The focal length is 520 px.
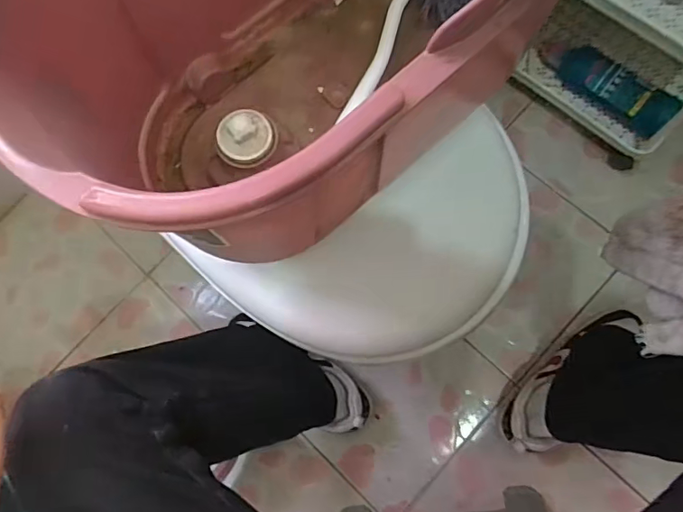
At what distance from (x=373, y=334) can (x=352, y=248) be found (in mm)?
96

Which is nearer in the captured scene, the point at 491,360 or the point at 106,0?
the point at 106,0

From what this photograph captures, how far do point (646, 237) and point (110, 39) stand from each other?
444mm

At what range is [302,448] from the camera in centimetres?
85.1

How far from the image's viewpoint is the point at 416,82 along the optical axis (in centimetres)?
26.2

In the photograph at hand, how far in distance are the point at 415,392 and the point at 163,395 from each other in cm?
45.7

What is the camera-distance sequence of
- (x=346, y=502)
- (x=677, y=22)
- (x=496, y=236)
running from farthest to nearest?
1. (x=346, y=502)
2. (x=677, y=22)
3. (x=496, y=236)

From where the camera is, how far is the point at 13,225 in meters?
0.96

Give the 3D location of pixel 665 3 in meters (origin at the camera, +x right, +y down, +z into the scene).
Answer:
(0.408, -0.318, 0.644)

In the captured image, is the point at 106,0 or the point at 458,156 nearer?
the point at 106,0

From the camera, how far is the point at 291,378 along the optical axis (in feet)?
2.54

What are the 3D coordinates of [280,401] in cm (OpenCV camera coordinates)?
(-9.0, 21.5, 76.0)

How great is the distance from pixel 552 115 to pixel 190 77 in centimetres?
65.2

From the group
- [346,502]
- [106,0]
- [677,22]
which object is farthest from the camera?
[346,502]

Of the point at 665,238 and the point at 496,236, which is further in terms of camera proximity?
the point at 496,236

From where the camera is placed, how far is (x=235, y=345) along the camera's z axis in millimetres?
778

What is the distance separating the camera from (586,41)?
0.87 meters

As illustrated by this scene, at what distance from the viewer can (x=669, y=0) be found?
641mm

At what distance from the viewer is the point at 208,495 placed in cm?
45.3

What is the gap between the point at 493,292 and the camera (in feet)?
1.63

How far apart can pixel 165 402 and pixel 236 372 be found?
0.28 meters

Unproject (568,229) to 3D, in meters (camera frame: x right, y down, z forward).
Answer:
(0.393, -0.046, 0.887)

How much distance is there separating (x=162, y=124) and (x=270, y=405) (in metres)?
0.44
